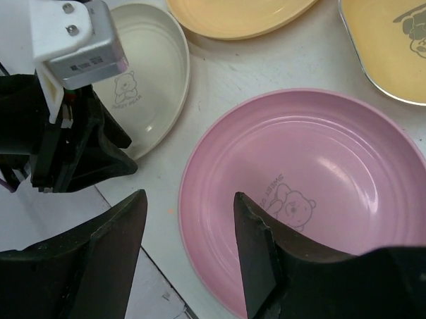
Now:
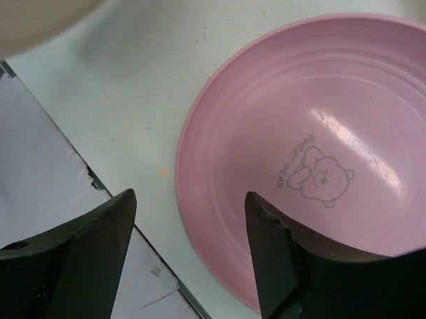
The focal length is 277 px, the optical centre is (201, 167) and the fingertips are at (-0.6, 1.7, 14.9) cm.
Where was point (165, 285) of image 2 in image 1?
[174, 308]
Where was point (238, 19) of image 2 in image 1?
[222, 94]
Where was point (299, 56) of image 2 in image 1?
[267, 118]
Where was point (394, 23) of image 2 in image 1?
[329, 95]
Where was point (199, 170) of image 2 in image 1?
[197, 207]
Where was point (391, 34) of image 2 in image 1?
[326, 102]
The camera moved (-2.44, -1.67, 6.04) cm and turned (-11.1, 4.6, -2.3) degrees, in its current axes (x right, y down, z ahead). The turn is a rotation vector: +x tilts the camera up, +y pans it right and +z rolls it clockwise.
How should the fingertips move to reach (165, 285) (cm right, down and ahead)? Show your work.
In image 1: (174, 308)
Lens distortion: small
With the camera's turn undone = (174, 308) rotated by (11.1, -4.6, 2.3) degrees = (150, 245)
Parallax in y = 245 − 285 = -40 px
Pixels from centre = 245 − 167 = 78 px
Depth = (focal length × move down − pixels from centre × move ahead) ÷ parallax = (277 × (-1.67) − 78 × 6.04) ÷ (-40) = (-462.59 − 471.12) ÷ (-40) = -933.71 ÷ (-40) = 23.3 cm
Right of the camera = (x − centre x) × depth ÷ focal length = (165 − 201) × 23.3 ÷ 277 = -3.0 cm
Down from the camera = (y − centre y) × depth ÷ focal length = (285 − 167) × 23.3 ÷ 277 = 9.9 cm
From the fingertips = (right, down, depth) − fingertips = (-3.0, 9.9, 23.3) − (-0.6, 1.7, 14.9) = (-2.4, 8.2, 8.4) cm
Would the fingertips close on that exact spot? no
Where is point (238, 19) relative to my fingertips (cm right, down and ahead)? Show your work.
In image 1: (222, 94)
Lens distortion: small
With the camera's turn undone = (222, 94) rotated by (11.1, -4.6, 2.3) degrees = (205, 34)
Parallax in x = 205 − 238 = -33 px
Pixels from centre = 205 − 201 = 4 px
Depth = (focal length × move right − pixels from centre × move ahead) ÷ parallax = (277 × (-2.44) − 4 × 6.04) ÷ (-33) = (-675.88 − 24.16) ÷ (-33) = -700.04 ÷ (-33) = 21.2 cm
Right of the camera ≈ 2.9 cm
Down from the camera ≈ -11.5 cm
From the fingertips = (right, down, depth) − fingertips = (2.9, -11.5, 21.2) − (-0.6, 1.7, 14.9) = (3.5, -13.2, 6.3) cm
Would the fingertips close on that exact spot? no
